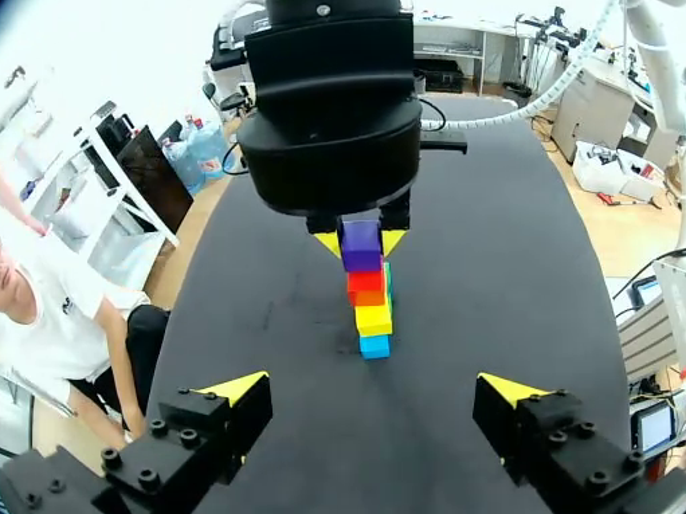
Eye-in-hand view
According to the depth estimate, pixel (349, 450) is 25.1 centimeters from the camera.
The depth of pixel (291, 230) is 44.6 centimeters.
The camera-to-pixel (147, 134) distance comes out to 137.4 centimeters.
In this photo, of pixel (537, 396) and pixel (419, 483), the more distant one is pixel (419, 483).
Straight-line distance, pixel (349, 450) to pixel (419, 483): 8.5 centimeters.
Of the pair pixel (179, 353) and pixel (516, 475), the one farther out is pixel (179, 353).
